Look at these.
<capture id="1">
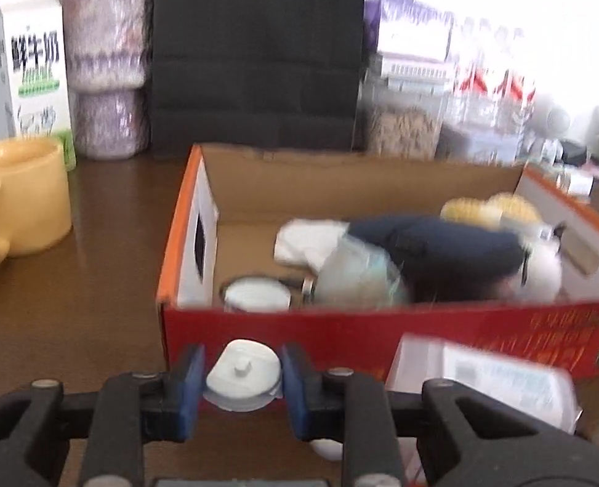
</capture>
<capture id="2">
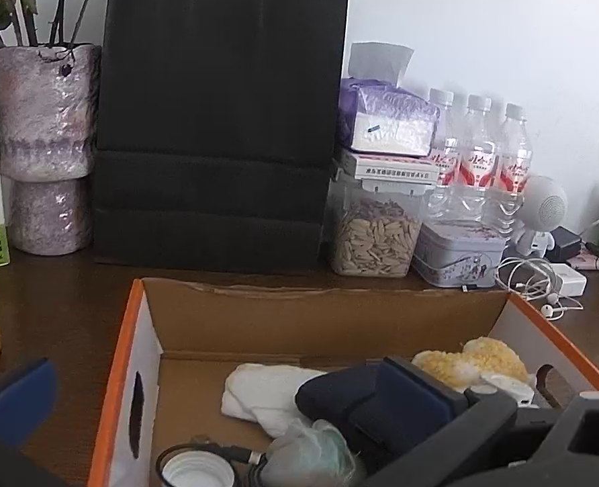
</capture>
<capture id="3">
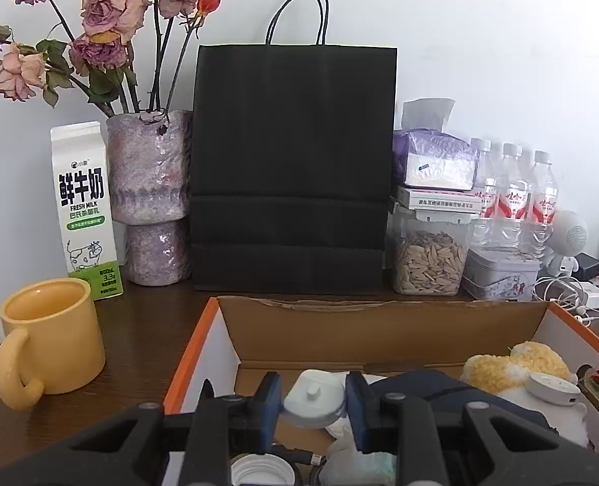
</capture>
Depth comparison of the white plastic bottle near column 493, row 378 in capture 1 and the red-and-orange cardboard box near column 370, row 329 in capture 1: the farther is the red-and-orange cardboard box.
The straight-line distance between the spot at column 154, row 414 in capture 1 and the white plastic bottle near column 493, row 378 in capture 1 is 13.6cm.
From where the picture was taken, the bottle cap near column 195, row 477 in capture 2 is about 25.6cm away.
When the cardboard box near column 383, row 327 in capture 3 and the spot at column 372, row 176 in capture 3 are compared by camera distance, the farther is the spot at column 372, row 176 in capture 3.
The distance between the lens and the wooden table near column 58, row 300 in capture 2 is 44.0cm.
